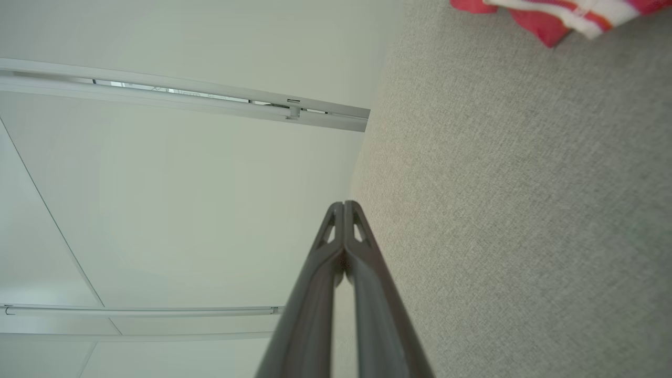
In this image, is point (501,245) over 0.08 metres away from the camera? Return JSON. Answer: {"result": true}
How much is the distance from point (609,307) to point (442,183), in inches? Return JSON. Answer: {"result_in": 5.2}
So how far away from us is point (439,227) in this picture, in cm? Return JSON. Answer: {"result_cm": 22.6}
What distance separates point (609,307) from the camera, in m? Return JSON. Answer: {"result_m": 0.112}
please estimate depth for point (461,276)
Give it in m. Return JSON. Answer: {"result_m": 0.197}
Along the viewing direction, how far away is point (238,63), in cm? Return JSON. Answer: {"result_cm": 66.0}
